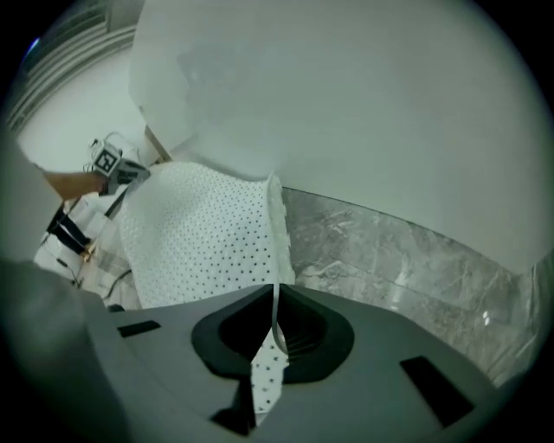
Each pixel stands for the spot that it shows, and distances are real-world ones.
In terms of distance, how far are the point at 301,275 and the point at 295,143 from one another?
205 millimetres

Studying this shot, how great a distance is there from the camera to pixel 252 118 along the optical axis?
19.5 centimetres

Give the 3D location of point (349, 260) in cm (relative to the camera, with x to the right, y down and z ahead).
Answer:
(10.5, 5.9, 16.3)

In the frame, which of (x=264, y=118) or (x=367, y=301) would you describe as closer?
(x=367, y=301)

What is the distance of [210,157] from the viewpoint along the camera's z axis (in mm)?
361

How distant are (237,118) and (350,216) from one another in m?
0.271

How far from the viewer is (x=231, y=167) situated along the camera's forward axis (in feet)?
1.124

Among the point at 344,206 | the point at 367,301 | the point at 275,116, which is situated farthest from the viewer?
the point at 344,206

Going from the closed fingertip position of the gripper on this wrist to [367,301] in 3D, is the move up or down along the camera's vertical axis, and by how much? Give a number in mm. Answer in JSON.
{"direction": "down", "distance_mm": 53}

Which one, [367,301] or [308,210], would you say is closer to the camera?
[367,301]

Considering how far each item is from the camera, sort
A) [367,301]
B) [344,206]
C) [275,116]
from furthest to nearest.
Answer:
[344,206], [275,116], [367,301]

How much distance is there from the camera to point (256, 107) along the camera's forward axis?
174 mm

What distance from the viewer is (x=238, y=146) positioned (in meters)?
0.266

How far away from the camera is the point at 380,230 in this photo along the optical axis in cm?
17.1

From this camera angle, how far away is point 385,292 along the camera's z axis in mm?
126

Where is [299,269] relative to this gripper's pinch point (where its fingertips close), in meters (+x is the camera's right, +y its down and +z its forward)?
(0.046, 0.023, 0.080)

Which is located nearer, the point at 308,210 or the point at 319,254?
the point at 319,254

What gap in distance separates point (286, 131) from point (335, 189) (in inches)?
4.99

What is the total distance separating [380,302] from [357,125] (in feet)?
0.735

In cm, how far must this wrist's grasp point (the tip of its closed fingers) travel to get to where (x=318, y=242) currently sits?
11.8

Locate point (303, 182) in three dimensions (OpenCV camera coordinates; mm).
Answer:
(58, -72, 247)

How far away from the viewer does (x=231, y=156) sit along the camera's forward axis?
0.304m

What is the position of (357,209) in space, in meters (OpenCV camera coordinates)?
(0.147, -0.016, 0.205)

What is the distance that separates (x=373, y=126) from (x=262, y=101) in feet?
0.524

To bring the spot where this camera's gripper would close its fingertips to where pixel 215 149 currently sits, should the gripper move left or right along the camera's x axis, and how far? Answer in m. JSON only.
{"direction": "left", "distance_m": 0.154}

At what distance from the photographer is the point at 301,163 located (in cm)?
21.5

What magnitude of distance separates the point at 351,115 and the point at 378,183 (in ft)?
0.336
